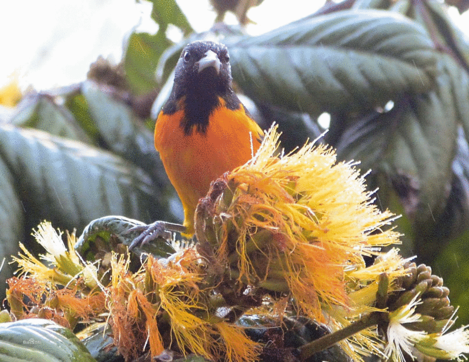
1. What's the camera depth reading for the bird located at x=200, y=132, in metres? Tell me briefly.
Roughly 0.389 meters from the viewpoint.
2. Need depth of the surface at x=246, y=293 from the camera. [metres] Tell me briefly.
I'd say 0.261 meters.
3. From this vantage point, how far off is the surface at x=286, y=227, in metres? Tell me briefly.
Maybe 0.252 meters.
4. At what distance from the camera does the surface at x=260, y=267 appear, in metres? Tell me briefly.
I'd say 0.255 meters.
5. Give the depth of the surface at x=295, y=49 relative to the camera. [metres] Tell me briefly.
Looks like 0.494 meters.
